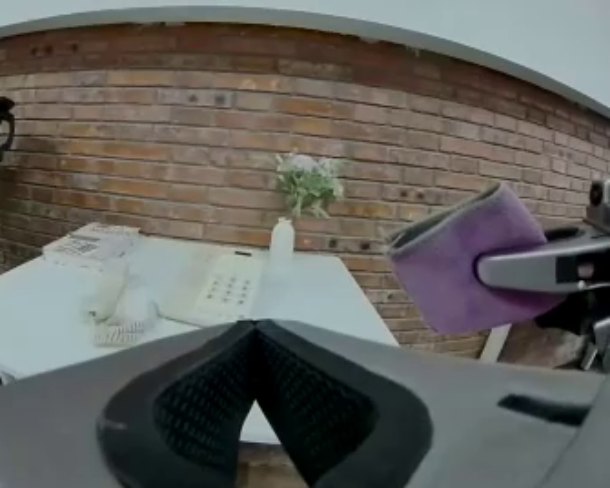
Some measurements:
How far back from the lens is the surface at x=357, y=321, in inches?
~21.7 in
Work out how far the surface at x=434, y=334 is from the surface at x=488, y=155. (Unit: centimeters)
~69.8 cm
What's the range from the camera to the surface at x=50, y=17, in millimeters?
~406 mm
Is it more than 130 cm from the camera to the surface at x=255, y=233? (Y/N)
N
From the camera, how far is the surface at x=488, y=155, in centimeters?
~90.4 cm
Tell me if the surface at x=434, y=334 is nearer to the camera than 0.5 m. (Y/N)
N
